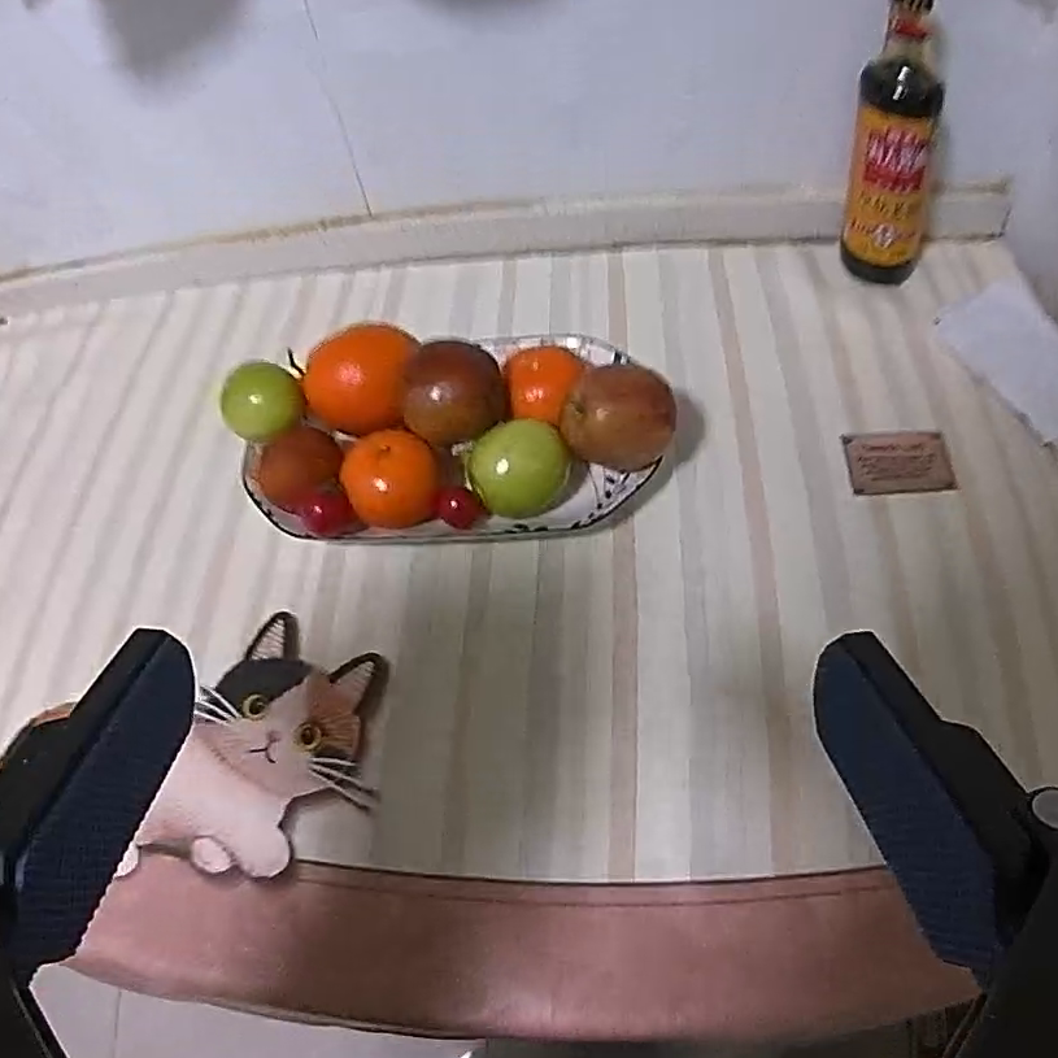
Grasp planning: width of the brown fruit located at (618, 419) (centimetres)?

about 6.1 cm

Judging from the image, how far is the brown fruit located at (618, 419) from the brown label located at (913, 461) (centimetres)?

about 20.5 cm

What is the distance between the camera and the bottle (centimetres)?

about 45.4 cm

